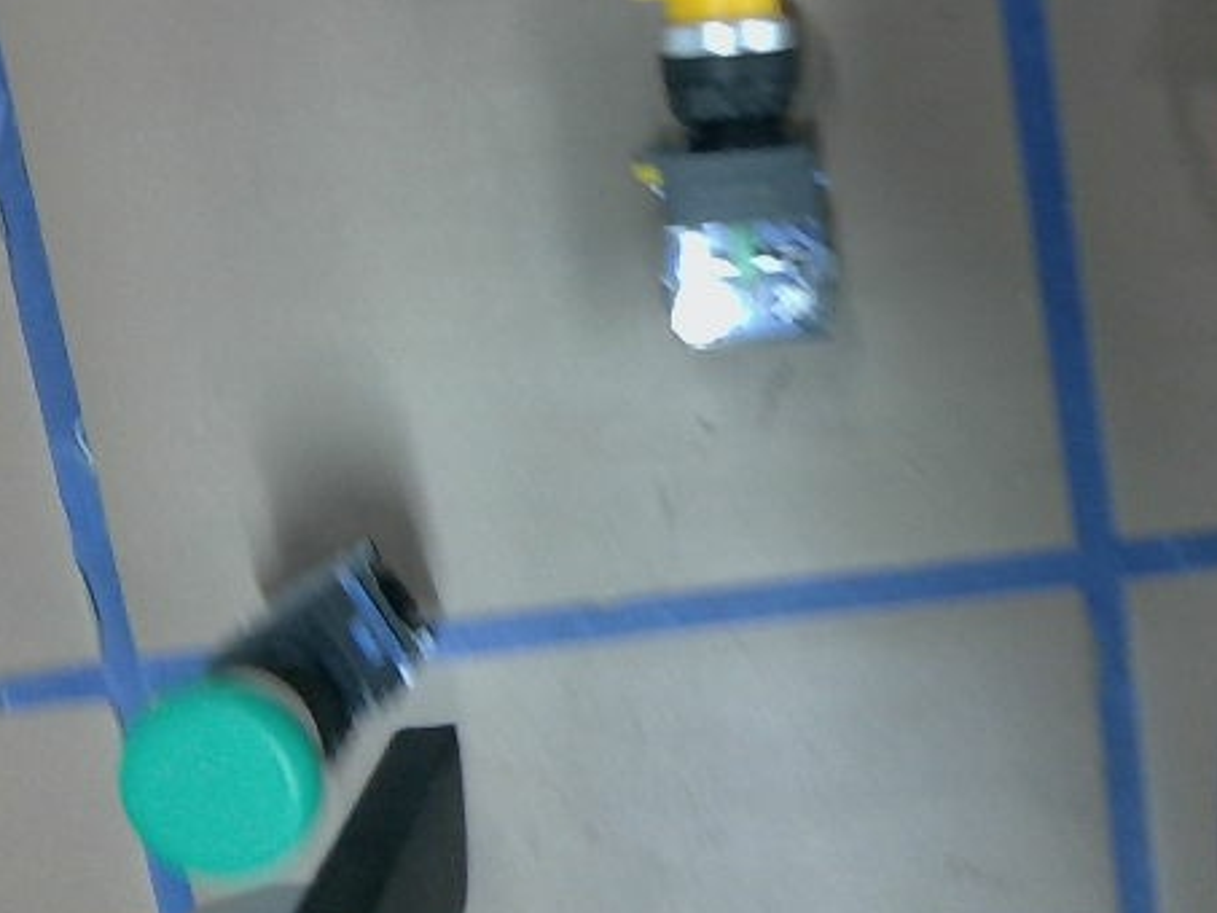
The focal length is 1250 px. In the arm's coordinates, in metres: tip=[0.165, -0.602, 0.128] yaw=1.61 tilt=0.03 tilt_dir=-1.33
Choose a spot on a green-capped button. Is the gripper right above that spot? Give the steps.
Green-capped button: at (224, 761)
Spot straight below the gripper: (806, 474)
Offset right in the picture: about -0.109 m
Offset up in the picture: about -0.033 m
Picture right, in the arm's axes = (cos(yaw), sin(yaw)) = (cos(1.61), sin(1.61)) = (-0.039, 0.999)
Picture up, in the arm's axes = (-sin(yaw), cos(yaw)) = (-0.999, -0.039)
Move = offset right * picture right + offset up * picture up = -0.109 * (-0.039, 0.999) + (-0.033) * (-0.999, -0.039) = (0.037, -0.108) m
New position = tip + move = (0.165, -0.602) + (0.037, -0.108) = (0.202, -0.710) m
Length of the move = sqrt(0.037^2 + (-0.108)^2) = 0.114 m
Lined up (within 0.02 m)? 0.114 >= 0.02, so no
